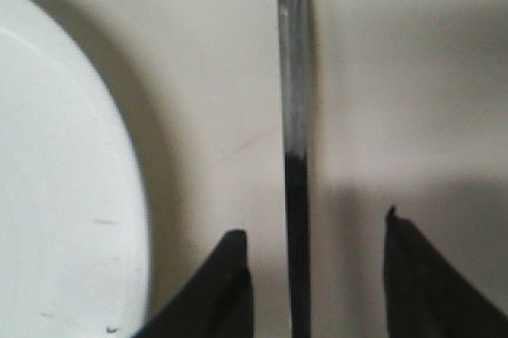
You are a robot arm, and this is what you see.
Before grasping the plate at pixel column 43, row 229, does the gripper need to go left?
Yes.
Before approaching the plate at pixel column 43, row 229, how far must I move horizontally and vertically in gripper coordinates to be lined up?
Left 8.0 cm and down 2.2 cm.
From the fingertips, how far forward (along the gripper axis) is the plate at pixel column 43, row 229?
About 4.9 cm.
